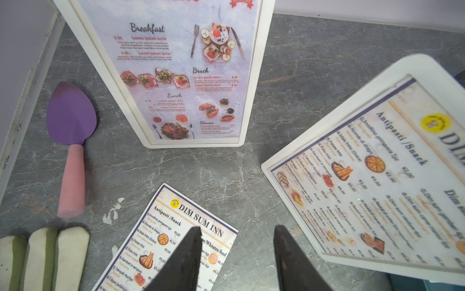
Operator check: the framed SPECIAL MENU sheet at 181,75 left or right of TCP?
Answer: Left.
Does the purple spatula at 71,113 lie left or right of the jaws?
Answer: Left.
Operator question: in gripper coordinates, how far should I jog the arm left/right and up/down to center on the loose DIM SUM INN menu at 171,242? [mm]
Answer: Left 95 millimeters / down 145 millimeters.
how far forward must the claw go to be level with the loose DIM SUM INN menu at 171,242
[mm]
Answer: About 93 millimeters.
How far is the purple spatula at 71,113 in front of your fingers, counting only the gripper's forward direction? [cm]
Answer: About 20.0 centimeters.
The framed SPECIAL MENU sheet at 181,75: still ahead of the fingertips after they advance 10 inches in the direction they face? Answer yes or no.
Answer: No.
